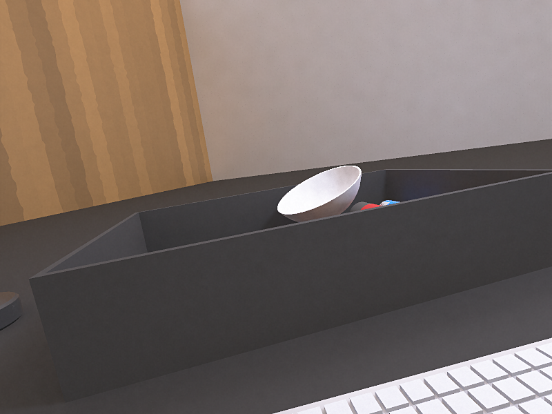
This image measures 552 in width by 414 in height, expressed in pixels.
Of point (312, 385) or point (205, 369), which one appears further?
point (205, 369)

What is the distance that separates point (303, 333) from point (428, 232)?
178 millimetres

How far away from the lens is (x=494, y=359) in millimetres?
226

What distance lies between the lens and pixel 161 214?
2.124 feet

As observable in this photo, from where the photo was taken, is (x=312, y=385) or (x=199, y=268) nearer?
(x=312, y=385)

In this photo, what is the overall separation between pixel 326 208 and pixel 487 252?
0.775 ft

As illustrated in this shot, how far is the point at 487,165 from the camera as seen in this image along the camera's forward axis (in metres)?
1.459

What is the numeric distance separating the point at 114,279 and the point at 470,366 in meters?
0.298

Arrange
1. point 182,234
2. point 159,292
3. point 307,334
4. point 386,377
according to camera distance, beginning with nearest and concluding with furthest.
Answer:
point 386,377
point 159,292
point 307,334
point 182,234

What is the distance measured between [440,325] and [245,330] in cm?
19.6

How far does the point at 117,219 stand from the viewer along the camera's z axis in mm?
1587

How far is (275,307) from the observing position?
31.0 cm

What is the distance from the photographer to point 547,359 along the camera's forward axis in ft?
0.720

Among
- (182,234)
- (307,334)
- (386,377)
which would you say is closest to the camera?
(386,377)

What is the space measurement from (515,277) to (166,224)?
60.2cm

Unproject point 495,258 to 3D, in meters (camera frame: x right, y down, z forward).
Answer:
(0.266, 0.062, 0.367)

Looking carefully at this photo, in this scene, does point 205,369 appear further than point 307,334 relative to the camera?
No

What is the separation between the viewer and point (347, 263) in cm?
32.2

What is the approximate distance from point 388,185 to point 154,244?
0.566 metres

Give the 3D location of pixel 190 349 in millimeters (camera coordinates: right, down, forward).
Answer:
(-84, 139, 295)

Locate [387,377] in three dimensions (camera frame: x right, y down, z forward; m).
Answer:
(0.091, 0.139, 0.247)

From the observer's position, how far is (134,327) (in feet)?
0.920

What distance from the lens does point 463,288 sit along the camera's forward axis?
36.1 cm
